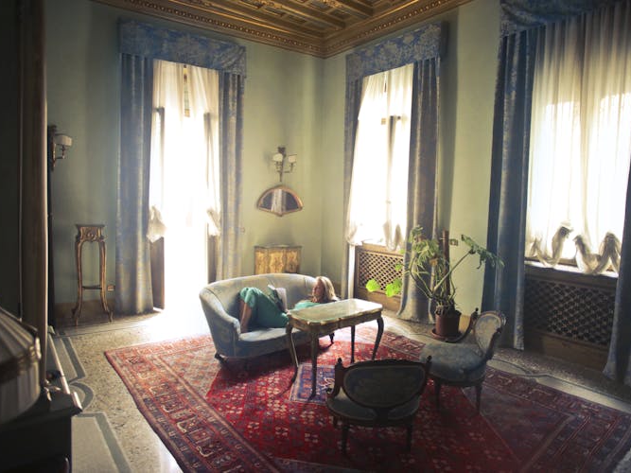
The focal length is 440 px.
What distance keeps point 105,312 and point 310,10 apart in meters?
5.36

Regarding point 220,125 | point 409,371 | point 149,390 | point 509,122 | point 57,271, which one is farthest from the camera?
point 220,125

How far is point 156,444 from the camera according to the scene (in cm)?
311

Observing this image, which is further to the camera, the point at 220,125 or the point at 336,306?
the point at 220,125

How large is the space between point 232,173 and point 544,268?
184 inches

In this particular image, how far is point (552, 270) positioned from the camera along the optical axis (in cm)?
482

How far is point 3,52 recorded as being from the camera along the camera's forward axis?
1947 millimetres

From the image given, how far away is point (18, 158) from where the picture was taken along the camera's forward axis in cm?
198

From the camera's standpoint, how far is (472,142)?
18.3 feet

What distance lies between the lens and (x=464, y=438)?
10.4 feet

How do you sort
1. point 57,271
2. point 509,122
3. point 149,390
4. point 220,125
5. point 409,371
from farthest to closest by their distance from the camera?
point 220,125
point 57,271
point 509,122
point 149,390
point 409,371

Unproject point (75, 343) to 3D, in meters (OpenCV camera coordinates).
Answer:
(-2.75, 1.23, 5.08)

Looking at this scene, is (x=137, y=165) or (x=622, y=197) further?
(x=137, y=165)

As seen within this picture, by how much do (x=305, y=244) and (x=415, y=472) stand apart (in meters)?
5.53

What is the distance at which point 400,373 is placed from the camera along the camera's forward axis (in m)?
2.65

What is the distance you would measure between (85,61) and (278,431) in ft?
17.8

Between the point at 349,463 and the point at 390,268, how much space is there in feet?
14.0

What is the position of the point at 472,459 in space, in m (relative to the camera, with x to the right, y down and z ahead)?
(1.06, 1.51, 2.93)

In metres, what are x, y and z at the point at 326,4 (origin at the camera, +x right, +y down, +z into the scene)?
(0.17, -3.44, 6.47)

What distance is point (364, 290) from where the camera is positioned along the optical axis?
7.42 metres

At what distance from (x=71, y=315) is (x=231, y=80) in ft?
13.6

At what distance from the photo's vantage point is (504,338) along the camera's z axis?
5109mm
